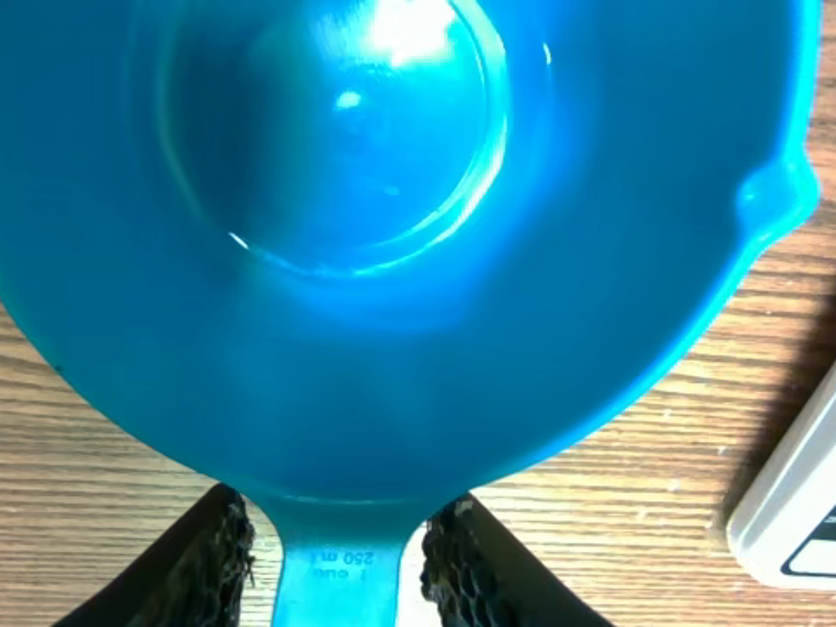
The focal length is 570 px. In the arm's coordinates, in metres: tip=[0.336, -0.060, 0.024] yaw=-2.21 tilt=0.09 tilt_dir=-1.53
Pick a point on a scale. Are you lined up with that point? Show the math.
Scale: at (817, 523)
Spot straight below the gripper: (342, 514)
Offset right in the picture: about 0.108 m
Offset up in the picture: about -0.022 m
Picture right, in the arm's axes = (cos(yaw), sin(yaw)) = (cos(-2.21), sin(-2.21)) = (-0.597, -0.803)
Picture up, in the arm's axes = (-sin(yaw), cos(yaw)) = (0.803, -0.597)
Move = offset right * picture right + offset up * picture up = 0.108 * (-0.597, -0.803) + (-0.022) * (0.803, -0.597) = (-0.082, -0.074) m
Target = tip + move = (0.336, -0.060) + (-0.082, -0.074) = (0.254, -0.134) m
Length of the move = sqrt((-0.082)^2 + (-0.074)^2) = 0.110 m
Lined up (within 0.02 m)? 0.110 >= 0.02, so no
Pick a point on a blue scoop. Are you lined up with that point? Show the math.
Blue scoop: at (368, 227)
Spot straight below the gripper: (342, 514)
Offset right in the picture: about 0.006 m
Offset up in the picture: about 0.043 m
Picture right, in the arm's axes = (cos(yaw), sin(yaw)) = (cos(-2.21), sin(-2.21)) = (-0.597, -0.803)
Picture up, in the arm's axes = (-sin(yaw), cos(yaw)) = (0.803, -0.597)
Move = offset right * picture right + offset up * picture up = 0.006 * (-0.597, -0.803) + 0.043 * (0.803, -0.597) = (0.031, -0.030) m
Target = tip + move = (0.336, -0.060) + (0.031, -0.030) = (0.367, -0.090) m
Length of the move = sqrt(0.031^2 + (-0.030)^2) = 0.043 m
Lined up (within 0.02 m)? 0.043 >= 0.02, so no
